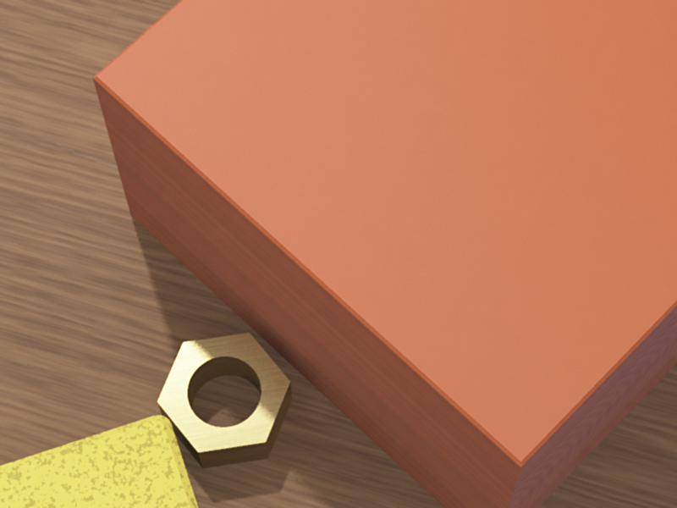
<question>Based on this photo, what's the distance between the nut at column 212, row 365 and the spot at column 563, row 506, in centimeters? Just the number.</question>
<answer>10.5</answer>
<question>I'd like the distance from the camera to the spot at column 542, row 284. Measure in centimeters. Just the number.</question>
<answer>46.1</answer>
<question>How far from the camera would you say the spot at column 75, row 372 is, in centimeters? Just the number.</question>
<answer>55.0</answer>
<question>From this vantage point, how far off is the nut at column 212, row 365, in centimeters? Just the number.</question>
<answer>53.8</answer>
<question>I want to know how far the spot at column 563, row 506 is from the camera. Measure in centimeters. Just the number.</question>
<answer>53.4</answer>
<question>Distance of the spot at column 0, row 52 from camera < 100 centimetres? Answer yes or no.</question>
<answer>Yes</answer>
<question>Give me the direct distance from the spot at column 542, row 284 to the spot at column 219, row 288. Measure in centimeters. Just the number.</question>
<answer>12.0</answer>
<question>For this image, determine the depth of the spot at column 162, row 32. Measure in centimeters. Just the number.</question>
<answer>48.7</answer>
